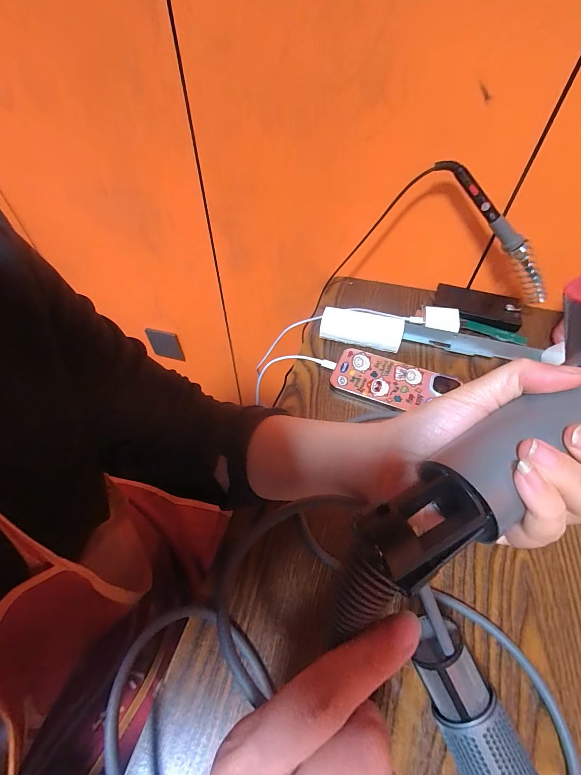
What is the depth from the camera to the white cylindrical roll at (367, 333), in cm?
41.5
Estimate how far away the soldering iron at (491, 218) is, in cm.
38.1
